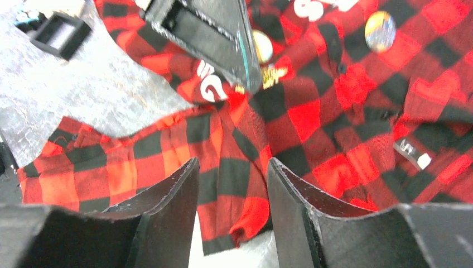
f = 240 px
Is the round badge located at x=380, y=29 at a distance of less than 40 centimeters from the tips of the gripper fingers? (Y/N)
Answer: Y.
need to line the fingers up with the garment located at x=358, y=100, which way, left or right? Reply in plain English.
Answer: In this image, the garment located at x=358, y=100 sits on the gripper's right.
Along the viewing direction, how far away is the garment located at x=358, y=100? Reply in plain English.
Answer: The depth of the garment located at x=358, y=100 is 26.8 centimeters.
